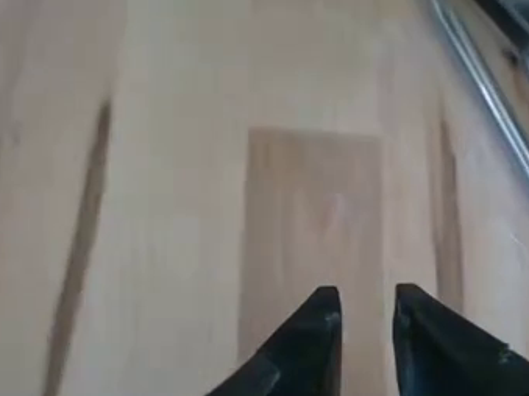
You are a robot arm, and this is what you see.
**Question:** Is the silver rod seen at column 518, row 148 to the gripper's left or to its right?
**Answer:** right

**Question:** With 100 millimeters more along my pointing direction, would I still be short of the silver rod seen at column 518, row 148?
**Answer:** nope

